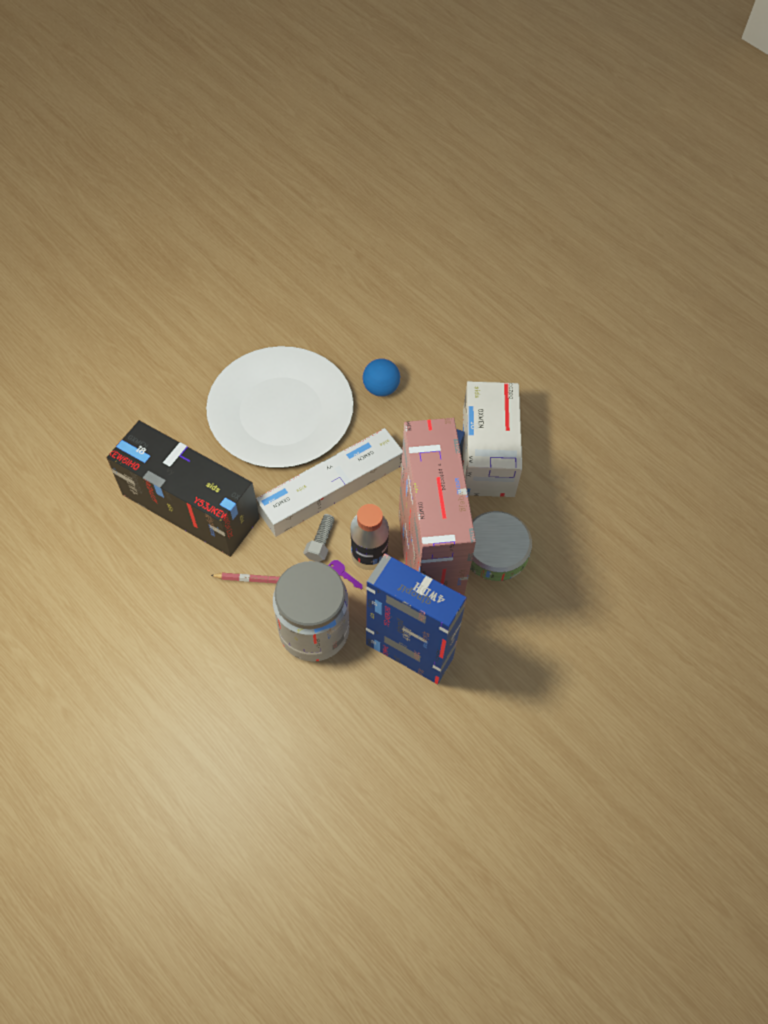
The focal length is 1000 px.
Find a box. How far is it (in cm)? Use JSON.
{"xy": [412, 618], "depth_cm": 105.9}
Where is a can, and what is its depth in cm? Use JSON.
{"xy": [500, 546], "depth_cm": 123.4}
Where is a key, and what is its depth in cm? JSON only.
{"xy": [344, 574], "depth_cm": 124.8}
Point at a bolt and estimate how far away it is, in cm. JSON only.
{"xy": [319, 541], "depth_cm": 125.1}
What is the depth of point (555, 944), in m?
1.05
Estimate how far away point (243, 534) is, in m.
1.26
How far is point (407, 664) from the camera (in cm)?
118.3
